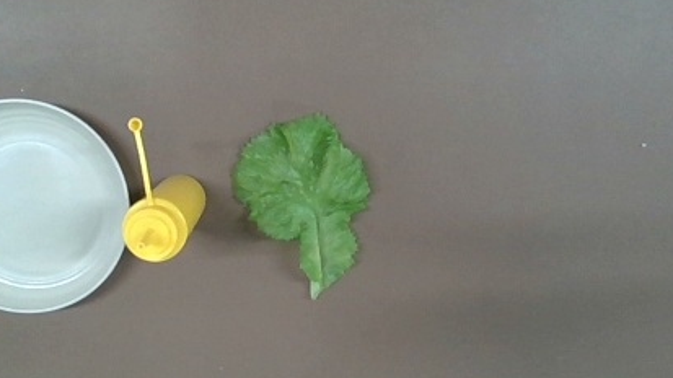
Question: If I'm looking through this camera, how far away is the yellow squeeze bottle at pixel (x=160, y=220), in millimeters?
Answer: 443 mm

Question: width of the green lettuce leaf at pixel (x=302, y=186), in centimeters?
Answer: 10.9 cm

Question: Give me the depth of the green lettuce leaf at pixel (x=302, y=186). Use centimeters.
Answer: 57.3 cm

